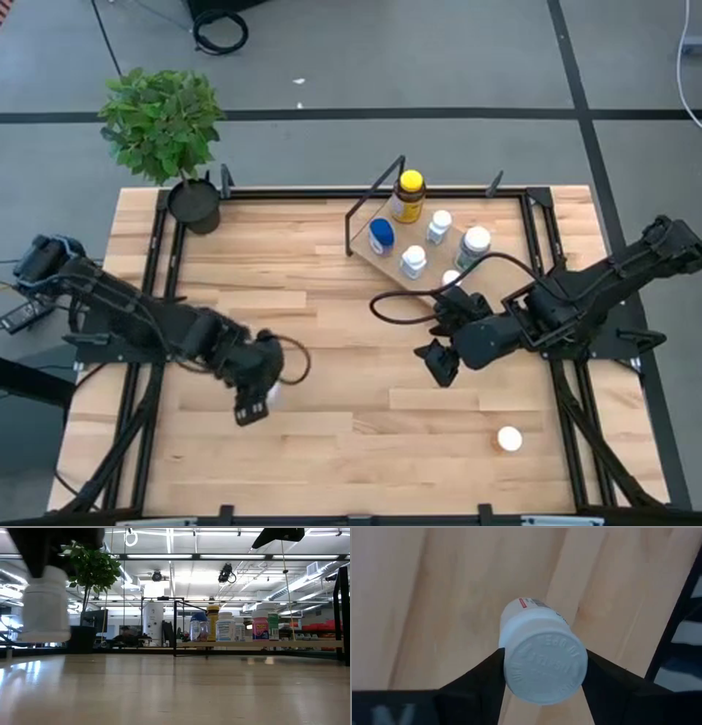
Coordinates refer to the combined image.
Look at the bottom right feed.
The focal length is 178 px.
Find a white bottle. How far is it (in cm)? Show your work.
Pixel: (540, 656)
Edge pixels: (504, 657), (581, 642)
Size in pixels = sqrt((581 - 504)**2 + (657 - 642)**2) = 78 px
Physical size ~ 3.8 cm
Distance = focal length * physical size / size in pixels = 178 * 3.8 / 78 = 8.7 cm
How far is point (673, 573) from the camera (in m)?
0.251
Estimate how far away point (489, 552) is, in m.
0.190
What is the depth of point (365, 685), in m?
0.187
